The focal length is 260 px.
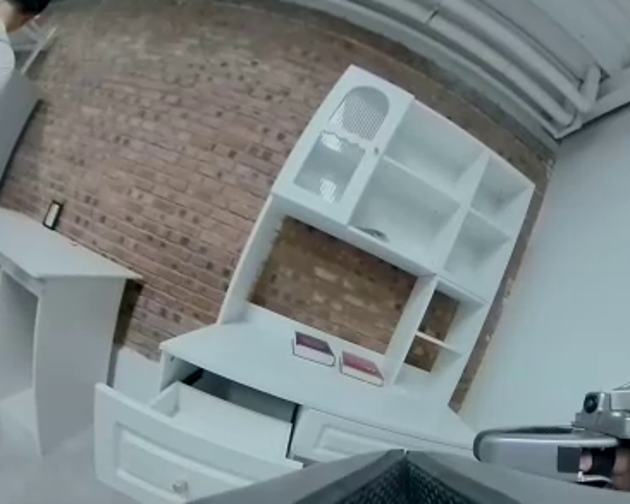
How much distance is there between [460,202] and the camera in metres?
1.010

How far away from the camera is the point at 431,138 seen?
1187 mm

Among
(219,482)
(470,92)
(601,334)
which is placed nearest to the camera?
(219,482)

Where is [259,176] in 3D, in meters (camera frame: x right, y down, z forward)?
(-0.277, -0.370, 1.363)

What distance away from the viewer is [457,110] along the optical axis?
1.425 metres

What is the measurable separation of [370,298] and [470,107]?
135.8 cm

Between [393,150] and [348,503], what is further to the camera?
[393,150]

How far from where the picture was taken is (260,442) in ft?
2.042

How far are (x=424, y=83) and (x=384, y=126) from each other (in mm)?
761

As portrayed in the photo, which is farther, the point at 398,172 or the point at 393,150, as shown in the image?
the point at 393,150

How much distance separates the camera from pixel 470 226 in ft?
3.619

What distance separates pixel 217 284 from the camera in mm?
1298

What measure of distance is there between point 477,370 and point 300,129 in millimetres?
1644

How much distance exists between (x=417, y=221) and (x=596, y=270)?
902mm

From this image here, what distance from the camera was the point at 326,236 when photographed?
1.305m

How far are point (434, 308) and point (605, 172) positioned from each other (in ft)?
4.178

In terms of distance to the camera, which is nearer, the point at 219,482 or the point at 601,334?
the point at 219,482

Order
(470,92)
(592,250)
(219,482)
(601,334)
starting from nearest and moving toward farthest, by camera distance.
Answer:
(219,482) < (601,334) < (592,250) < (470,92)

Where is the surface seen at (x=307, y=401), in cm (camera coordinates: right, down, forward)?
(-3.7, 35.7, 58.1)

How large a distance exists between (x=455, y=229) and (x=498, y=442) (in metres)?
1.018

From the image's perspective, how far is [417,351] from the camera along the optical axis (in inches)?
46.26

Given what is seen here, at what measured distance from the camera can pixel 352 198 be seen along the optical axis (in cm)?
99.3

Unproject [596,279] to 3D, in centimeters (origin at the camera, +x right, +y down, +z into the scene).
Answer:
(119.9, 3.5, 71.7)
